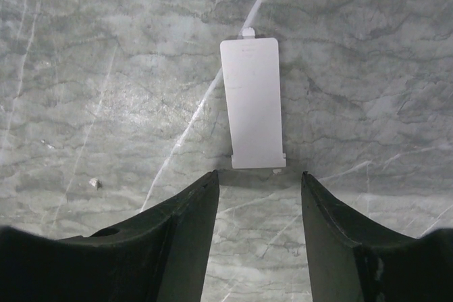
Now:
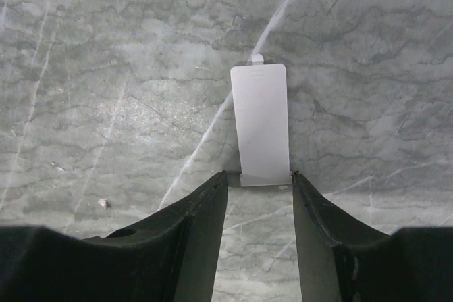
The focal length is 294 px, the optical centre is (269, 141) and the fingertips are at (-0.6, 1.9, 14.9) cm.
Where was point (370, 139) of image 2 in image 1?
[367, 121]
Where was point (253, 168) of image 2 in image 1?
[245, 150]
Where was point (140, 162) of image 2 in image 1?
[130, 141]
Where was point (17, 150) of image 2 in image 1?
[6, 126]
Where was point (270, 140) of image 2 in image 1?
[262, 121]
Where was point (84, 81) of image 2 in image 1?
[71, 55]
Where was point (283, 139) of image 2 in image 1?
[276, 119]
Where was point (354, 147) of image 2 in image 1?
[350, 129]
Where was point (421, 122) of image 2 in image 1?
[422, 104]
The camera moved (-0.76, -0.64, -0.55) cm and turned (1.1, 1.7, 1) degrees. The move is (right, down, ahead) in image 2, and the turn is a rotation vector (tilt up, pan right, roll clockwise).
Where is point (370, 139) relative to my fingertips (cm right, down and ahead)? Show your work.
Same point in image 1: (367, 121)
Lens distortion: small
Corrected for the turn = (367, 121) rotated by (-1.1, -1.7, -1) degrees = (357, 125)
Parallax in y = 125 - 139 = -14 px
Pixels from centre = 125 - 141 = -16 px
Depth = (focal length · move down - pixels from centre · move ahead) / parallax = (294 · (-0.64) - (-16) · (-0.55)) / (-14) = (-188.16 - 8.8) / (-14) = -196.96 / (-14) = 14.1 cm
Right of the camera = (x - centre x) · depth / focal length = (370 - 269) · 14.1 / 294 = 4.8 cm
Down from the camera = (y - centre y) · depth / focal length = (139 - 141) · 14.1 / 294 = -0.1 cm
Offset = (right, down, depth) - fingertips = (4.8, -0.1, 14.1) - (-0.6, 1.9, 14.9) = (5.4, -2.0, -0.8) cm
Between the fingers? no
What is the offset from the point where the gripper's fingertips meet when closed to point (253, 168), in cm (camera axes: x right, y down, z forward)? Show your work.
Same point in image 1: (245, 150)
Lens distortion: small
Corrected for the turn = (245, 150) rotated by (-1.1, -1.7, -1) degrees = (236, 156)
Parallax in x = 236 - 253 = -17 px
Pixels from centre = 236 - 269 = -33 px
Depth = (focal length · move right - pixels from centre · move ahead) / parallax = (294 · (-0.76) - (-33) · (-0.55)) / (-17) = (-223.44 - 18.15) / (-17) = -241.59 / (-17) = 14.2 cm
Right of the camera = (x - centre x) · depth / focal length = (253 - 269) · 14.2 / 294 = -0.8 cm
Down from the camera = (y - centre y) · depth / focal length = (168 - 141) · 14.2 / 294 = 1.3 cm
Offset = (right, down, depth) - fingertips = (-0.8, 1.3, 14.2) - (-0.6, 1.9, 14.9) = (-0.2, -0.6, -0.7) cm
Between the fingers? yes
